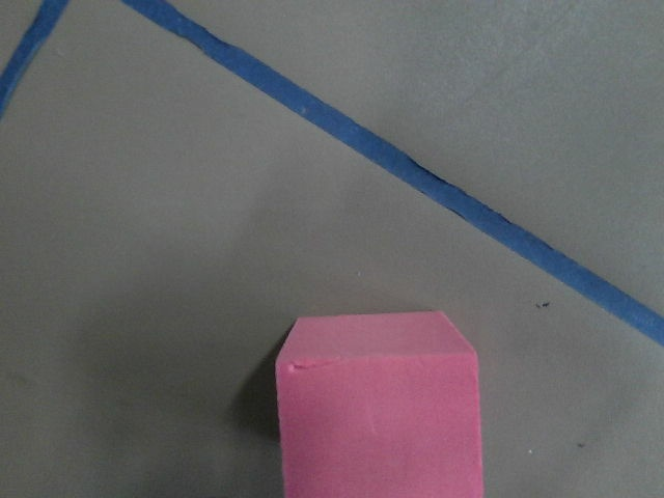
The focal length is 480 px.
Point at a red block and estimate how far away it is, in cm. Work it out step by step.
Position in the image: (378, 410)
Edge pixels: (279, 412), (480, 403)
Span in the image = √((480 - 279)² + (412 - 403)²) = 201 px
True span ≈ 6.2 cm
Distance = focal length × true span / span in the image = 480 × 6.2 / 201 = 14.8 cm
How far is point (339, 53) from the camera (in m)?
0.197
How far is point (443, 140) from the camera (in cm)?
19.9
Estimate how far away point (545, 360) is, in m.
0.205
